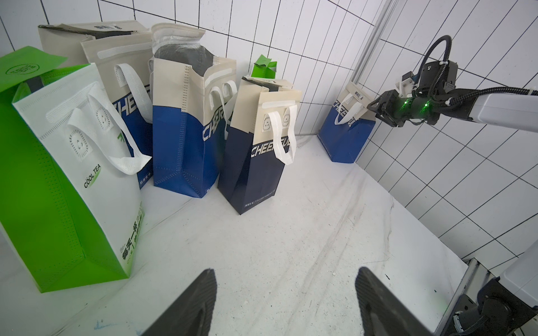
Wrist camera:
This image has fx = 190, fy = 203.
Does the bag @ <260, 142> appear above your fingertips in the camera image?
Yes.

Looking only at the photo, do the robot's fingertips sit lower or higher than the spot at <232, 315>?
Higher.

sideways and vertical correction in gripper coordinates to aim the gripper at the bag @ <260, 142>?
Left 3.3 cm / down 3.5 cm.

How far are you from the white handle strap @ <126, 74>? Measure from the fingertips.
Approx. 39.5 cm.

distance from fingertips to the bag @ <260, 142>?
Approx. 29.0 cm.

